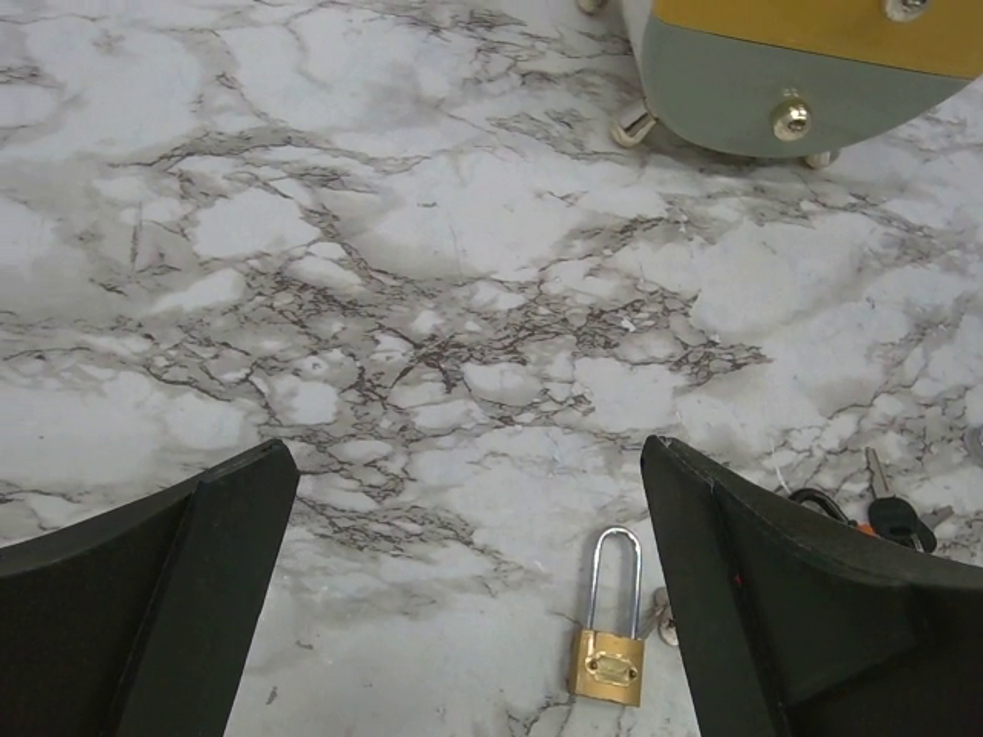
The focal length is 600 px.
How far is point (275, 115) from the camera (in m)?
0.33
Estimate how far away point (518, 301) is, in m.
0.32
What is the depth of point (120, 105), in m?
0.30
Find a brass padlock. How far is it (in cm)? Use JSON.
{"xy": [608, 660], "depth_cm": 24.8}
